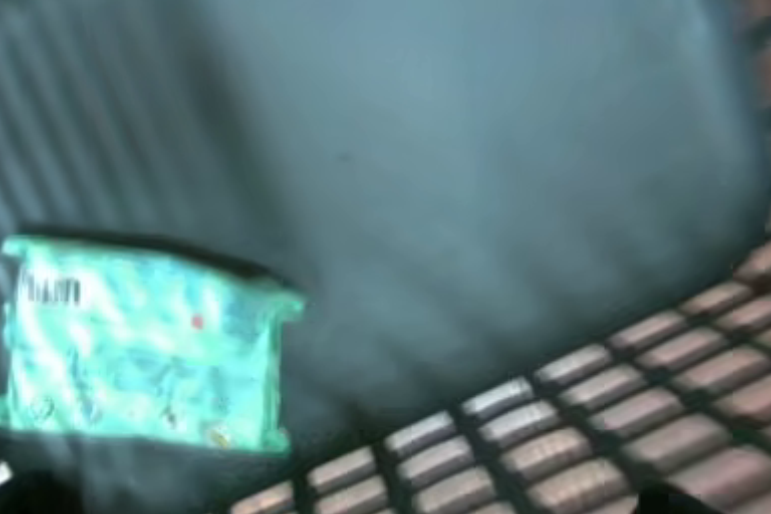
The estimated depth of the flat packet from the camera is 10.2 in.
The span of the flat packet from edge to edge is 3.0 in.
